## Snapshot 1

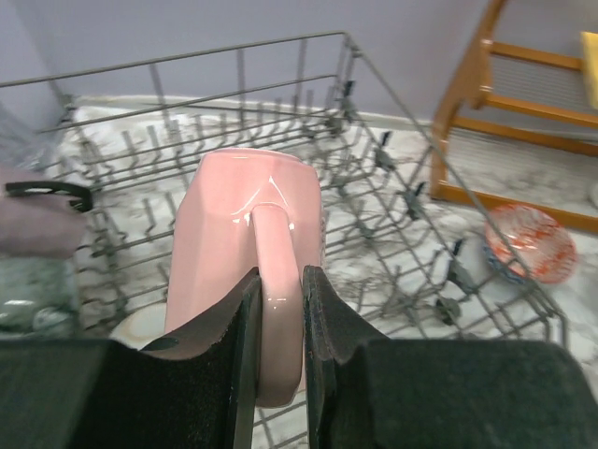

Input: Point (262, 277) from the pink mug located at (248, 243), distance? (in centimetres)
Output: Around 3.4 cm, point to point.
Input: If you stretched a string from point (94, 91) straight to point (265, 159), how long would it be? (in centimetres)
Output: Somewhere around 61.3 cm.
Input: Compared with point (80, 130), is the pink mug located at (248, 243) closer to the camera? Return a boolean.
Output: True
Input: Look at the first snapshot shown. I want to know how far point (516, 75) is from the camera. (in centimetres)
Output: 51.3 cm, roughly.
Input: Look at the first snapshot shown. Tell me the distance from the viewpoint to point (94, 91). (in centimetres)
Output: 63.5 cm, roughly.
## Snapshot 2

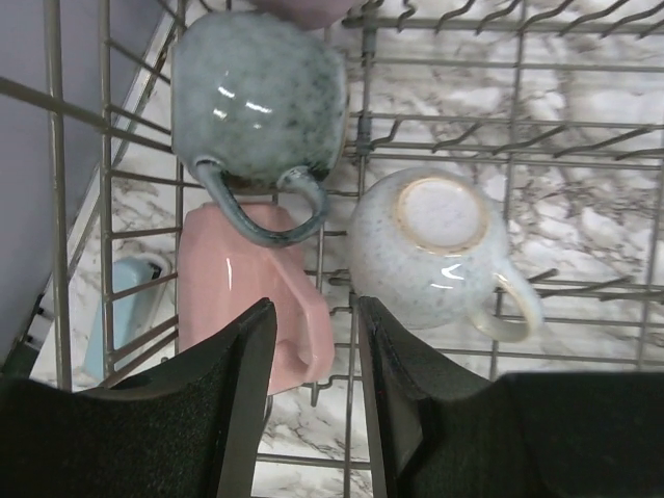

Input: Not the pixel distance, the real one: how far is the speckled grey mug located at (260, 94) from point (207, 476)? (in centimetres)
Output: Looks like 16.3 cm.
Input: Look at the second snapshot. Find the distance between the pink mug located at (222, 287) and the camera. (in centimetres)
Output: About 21.5 cm from the camera.
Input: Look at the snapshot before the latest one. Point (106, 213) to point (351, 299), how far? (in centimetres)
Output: ~35.2 cm
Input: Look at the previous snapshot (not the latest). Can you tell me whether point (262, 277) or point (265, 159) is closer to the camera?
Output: That's point (262, 277).
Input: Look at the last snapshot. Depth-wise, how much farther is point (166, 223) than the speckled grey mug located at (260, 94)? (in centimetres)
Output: Looks like 15.9 cm.
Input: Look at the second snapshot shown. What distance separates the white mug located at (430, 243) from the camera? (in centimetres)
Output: 21.3 cm.
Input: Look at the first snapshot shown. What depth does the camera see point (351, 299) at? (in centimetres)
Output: Around 46.5 cm.
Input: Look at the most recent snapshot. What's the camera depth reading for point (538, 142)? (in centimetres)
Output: The depth is 32.5 cm.
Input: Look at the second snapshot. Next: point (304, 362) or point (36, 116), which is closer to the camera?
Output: Looks like point (304, 362).
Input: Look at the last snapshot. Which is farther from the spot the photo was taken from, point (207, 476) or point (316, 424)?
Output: Point (316, 424), I'd say.
